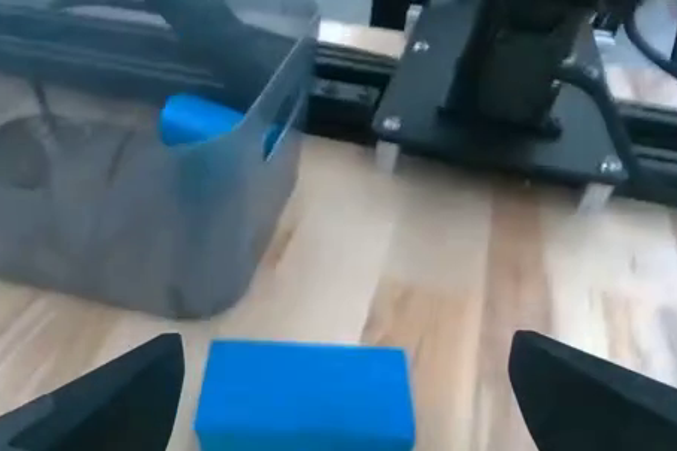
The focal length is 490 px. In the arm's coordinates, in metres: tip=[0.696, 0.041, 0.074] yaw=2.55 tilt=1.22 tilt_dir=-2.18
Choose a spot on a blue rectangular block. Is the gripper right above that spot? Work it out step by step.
Blue rectangular block: at (304, 406)
Spot straight below the gripper: (336, 434)
Gap right in the picture ≈ -0.009 m
Gap up in the picture ≈ 0.007 m
Picture right, in the arm's axes = (cos(yaw), sin(yaw)) = (cos(2.55), sin(2.55)) = (-0.830, 0.558)
Picture up, in the arm's axes = (-sin(yaw), cos(yaw)) = (-0.558, -0.830)
Move = gap right * picture right + gap up * picture up = -0.009 * (-0.830, 0.558) + 0.007 * (-0.558, -0.830) = (0.004, -0.011) m
Goal = tip + move = (0.696, 0.041) + (0.004, -0.011) = (0.700, 0.030) m
Length of the move = sqrt(0.004^2 + (-0.011)^2) = 0.012 m
Lined up (within 0.02 m)? 0.012 < 0.02, so yes
